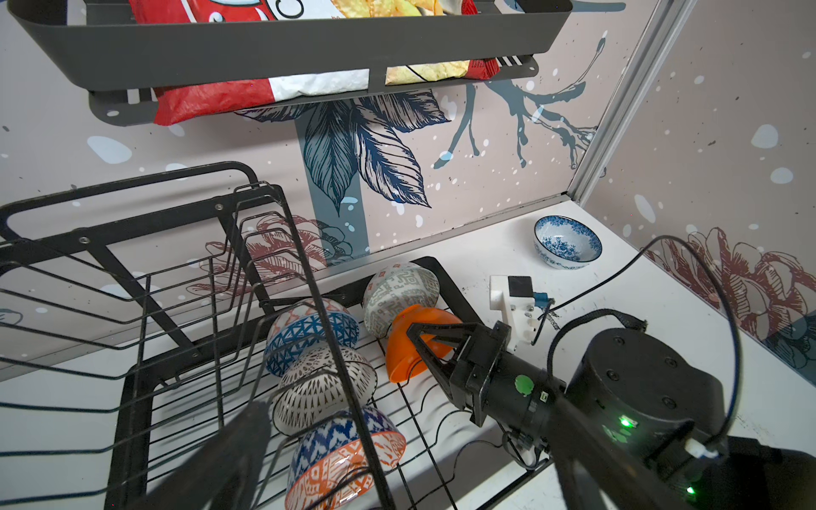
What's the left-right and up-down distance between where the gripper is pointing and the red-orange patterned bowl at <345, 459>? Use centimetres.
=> left: 5.0 centimeters; down: 16.5 centimeters
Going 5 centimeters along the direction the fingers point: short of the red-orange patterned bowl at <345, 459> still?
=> yes
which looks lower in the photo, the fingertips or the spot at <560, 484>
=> the spot at <560, 484>
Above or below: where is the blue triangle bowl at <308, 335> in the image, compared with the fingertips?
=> above
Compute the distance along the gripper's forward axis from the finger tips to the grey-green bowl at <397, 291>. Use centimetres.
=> 31.3 centimeters
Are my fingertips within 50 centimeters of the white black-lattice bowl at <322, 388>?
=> yes
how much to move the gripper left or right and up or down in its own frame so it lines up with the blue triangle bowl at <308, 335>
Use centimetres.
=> left: 11.1 centimeters; down: 14.2 centimeters
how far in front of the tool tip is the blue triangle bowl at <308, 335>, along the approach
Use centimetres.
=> 18.8 centimeters
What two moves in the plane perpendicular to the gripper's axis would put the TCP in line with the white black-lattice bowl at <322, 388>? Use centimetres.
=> left: 9.0 centimeters; down: 17.5 centimeters
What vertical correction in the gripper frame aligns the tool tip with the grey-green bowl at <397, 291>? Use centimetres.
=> down: 17.2 centimeters
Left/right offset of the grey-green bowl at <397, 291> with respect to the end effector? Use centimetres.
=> left: 1.4 centimeters
